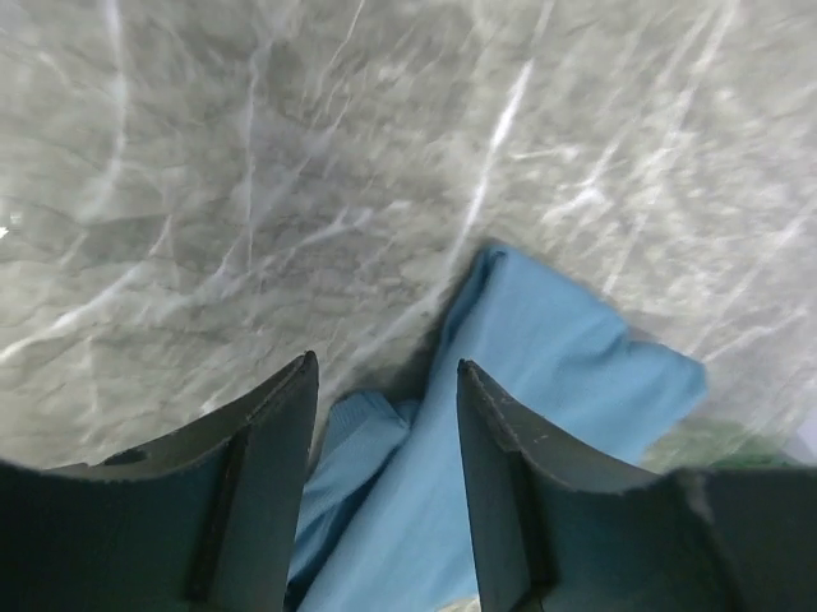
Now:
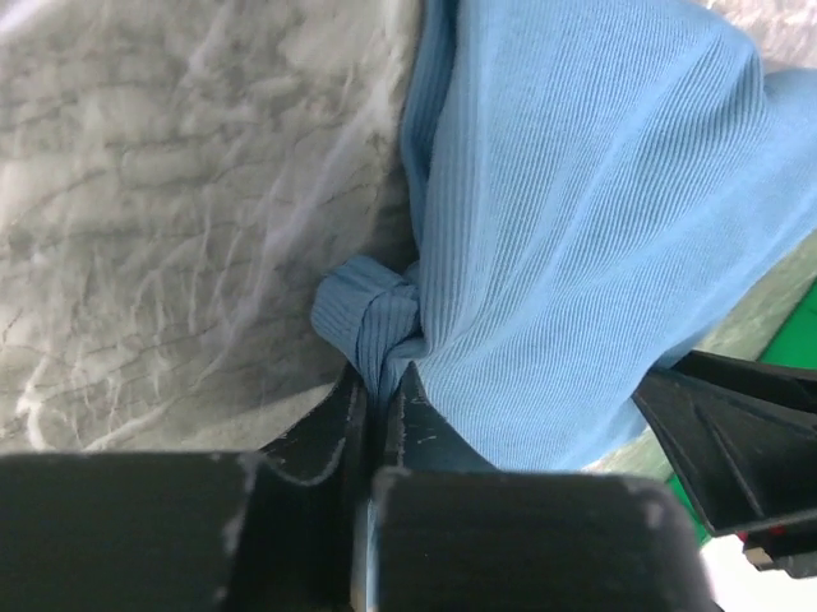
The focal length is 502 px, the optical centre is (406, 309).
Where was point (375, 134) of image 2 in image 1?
[426, 312]
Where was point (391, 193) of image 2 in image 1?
[424, 343]
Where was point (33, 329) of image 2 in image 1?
[235, 366]
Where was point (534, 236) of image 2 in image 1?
hidden
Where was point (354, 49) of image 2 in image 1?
[429, 273]
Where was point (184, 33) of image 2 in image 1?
[364, 254]
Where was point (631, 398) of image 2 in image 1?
hidden
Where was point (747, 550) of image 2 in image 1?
out of view
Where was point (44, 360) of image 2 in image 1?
[228, 383]
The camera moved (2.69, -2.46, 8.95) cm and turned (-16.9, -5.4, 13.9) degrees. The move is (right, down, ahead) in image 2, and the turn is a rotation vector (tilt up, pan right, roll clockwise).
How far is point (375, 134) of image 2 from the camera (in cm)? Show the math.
In image 1: (426, 312)
Lens distortion: small
Without the rotation = (426, 312) rotated by (16.9, 5.4, -13.9) degrees = (457, 149)
Parallax in x = 457 - 375 = 82 px
Pixels from centre = 457 - 406 = 51 px
Depth = (focal length * move right - pixels from centre * move ahead) / parallax = (502 * 2.69 - 51 * 8.95) / 82 = (1350.38 - 456.45) / 82 = 893.93 / 82 = 10.9 cm
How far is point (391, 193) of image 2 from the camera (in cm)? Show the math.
In image 1: (424, 343)
Lens distortion: small
Without the rotation = (424, 343) rotated by (16.9, 5.4, -13.9) degrees = (462, 182)
Parallax in x = 462 - 391 = 71 px
Pixels from centre = 462 - 406 = 56 px
Depth = (focal length * move right - pixels from centre * move ahead) / parallax = (502 * 2.69 - 56 * 8.95) / 71 = (1350.38 - 501.2) / 71 = 849.18 / 71 = 12.0 cm
